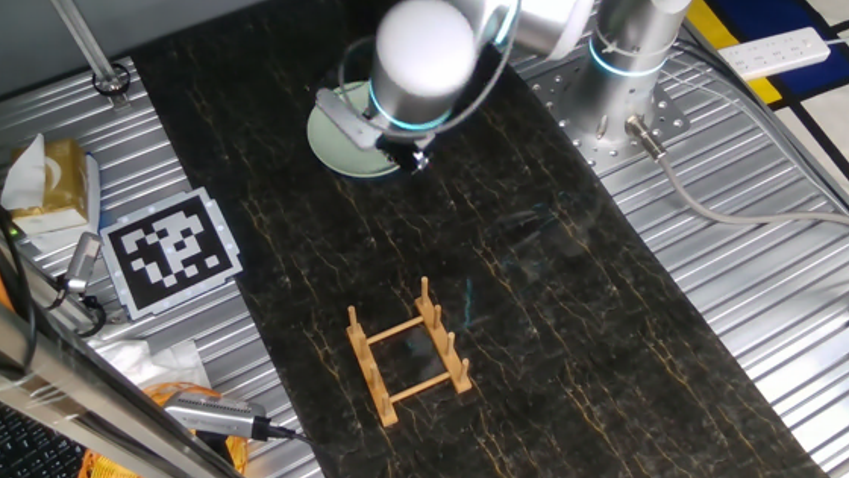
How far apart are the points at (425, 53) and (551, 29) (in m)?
0.17
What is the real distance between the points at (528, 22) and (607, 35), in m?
0.36
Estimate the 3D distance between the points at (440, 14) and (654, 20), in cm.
46.3
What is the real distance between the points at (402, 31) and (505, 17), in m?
0.14
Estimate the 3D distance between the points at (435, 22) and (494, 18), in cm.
8.9
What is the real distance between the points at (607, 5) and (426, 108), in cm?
46.1
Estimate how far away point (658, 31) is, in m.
1.00
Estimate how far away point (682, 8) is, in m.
0.98
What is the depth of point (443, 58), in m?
0.63
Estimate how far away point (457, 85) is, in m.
0.65
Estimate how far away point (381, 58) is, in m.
0.65
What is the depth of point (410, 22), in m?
0.63
